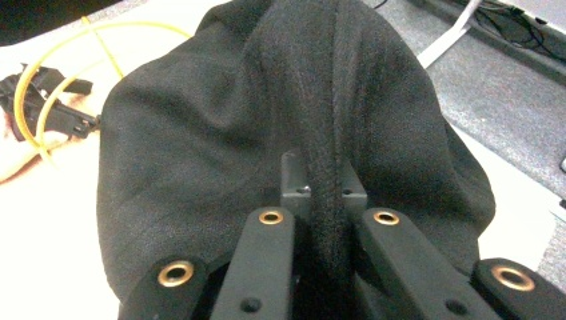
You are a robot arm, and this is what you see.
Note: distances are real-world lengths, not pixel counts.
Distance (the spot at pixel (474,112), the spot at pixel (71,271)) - 1.50 m
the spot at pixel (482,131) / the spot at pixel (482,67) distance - 0.40 m
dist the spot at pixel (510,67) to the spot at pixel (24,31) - 2.19 m
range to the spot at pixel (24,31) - 1.16 m
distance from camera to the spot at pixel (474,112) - 1.29 m
